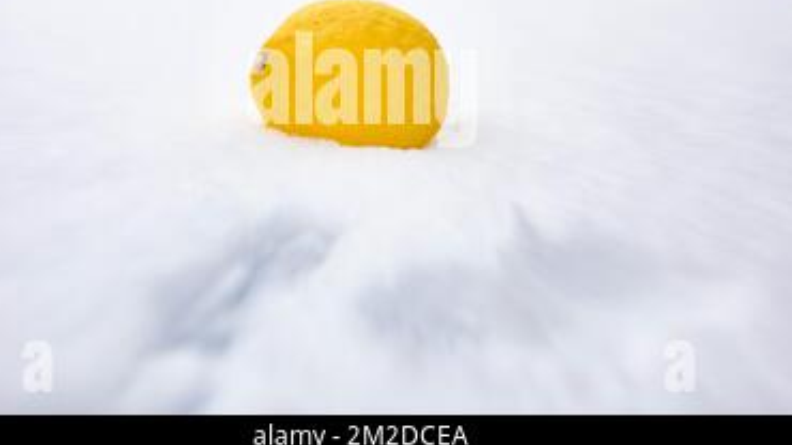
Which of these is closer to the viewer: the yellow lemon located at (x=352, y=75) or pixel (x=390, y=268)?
pixel (x=390, y=268)

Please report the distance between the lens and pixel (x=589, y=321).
29.0 centimetres

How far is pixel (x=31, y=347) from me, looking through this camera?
26.8 centimetres

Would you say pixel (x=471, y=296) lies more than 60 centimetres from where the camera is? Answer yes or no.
no

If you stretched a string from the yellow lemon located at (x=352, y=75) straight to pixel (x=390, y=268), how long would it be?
11.1 centimetres

